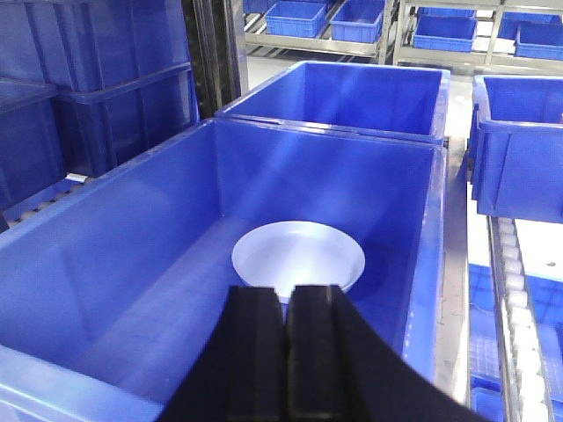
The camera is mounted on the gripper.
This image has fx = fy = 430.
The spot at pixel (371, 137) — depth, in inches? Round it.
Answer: Somewhere near 23 in.
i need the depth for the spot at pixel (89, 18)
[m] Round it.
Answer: 0.70 m or so.
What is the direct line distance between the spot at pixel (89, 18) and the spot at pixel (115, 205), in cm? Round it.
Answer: Around 40 cm, point to point.
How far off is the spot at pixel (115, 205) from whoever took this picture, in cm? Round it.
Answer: Around 47 cm.
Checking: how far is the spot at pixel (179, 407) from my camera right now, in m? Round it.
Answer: Somewhere near 0.07 m.
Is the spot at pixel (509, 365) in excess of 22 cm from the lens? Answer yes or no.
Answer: Yes
